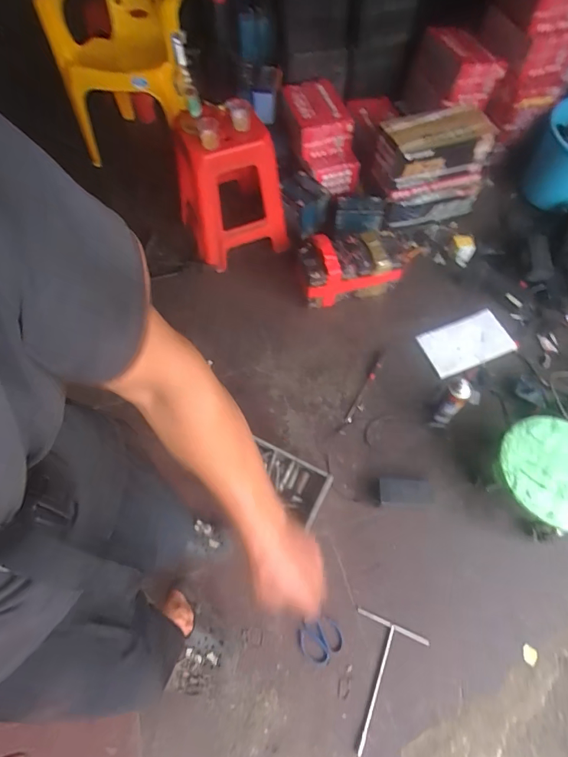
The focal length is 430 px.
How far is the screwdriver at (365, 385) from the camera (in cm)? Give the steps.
Opposite edges: (383, 349), (346, 425)
True span across the view ≈ 29.1 cm
Span in pixels = √((383 − 346)² + (425 − 349)²) = 85 px
Depth = focal length × true span ÷ span in pixels = 430 × 29.1 ÷ 85 = 147.2 cm
